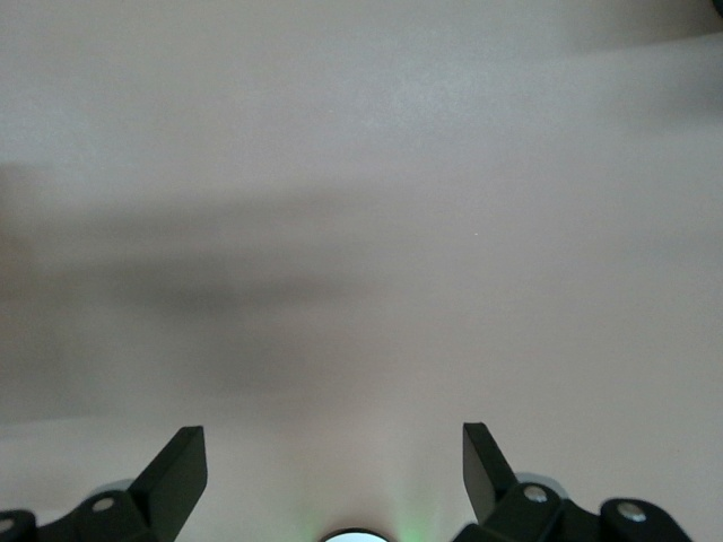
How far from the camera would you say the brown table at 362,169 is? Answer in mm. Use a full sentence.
The brown table at 362,169 appears at a camera distance of 523 millimetres.

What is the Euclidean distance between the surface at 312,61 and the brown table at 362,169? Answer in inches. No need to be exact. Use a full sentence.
The straight-line distance between the surface at 312,61 and the brown table at 362,169 is 5 inches.

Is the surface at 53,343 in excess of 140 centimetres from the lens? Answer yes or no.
no

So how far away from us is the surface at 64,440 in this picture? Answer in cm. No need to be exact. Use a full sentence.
The surface at 64,440 is at a depth of 63 centimetres.

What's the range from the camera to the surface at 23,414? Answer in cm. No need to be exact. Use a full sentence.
The surface at 23,414 appears at a camera distance of 62 centimetres.

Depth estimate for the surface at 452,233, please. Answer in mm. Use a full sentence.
The z-distance from the camera to the surface at 452,233 is 546 millimetres.

